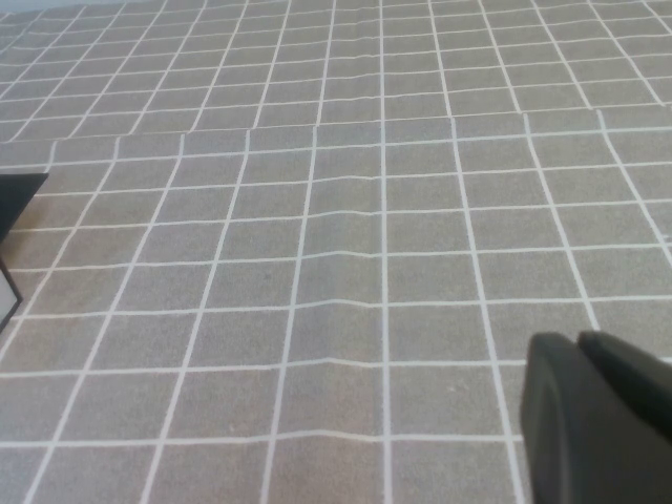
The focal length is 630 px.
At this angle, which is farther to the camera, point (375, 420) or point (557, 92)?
point (557, 92)

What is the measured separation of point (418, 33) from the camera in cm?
59.2

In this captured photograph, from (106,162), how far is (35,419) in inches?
8.80

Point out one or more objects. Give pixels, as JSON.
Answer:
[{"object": "case", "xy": [14, 204]}]

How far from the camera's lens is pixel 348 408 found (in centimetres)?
27.8

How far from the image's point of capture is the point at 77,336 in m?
0.326

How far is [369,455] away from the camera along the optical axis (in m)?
0.260

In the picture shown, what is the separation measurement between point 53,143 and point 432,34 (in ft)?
1.128

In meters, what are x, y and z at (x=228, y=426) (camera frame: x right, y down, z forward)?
(-0.043, 0.073, 0.276)

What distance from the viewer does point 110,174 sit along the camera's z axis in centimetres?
44.4

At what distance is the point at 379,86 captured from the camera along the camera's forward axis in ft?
1.691

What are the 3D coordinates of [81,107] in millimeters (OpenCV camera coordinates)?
(-203, -125, 527)

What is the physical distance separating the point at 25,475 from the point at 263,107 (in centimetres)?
32.6

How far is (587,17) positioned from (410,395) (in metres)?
0.465

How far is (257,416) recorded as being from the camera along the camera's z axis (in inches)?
10.97

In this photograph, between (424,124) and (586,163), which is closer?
(586,163)

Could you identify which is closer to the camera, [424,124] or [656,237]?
[656,237]

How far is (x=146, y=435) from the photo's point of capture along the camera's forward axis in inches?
10.88
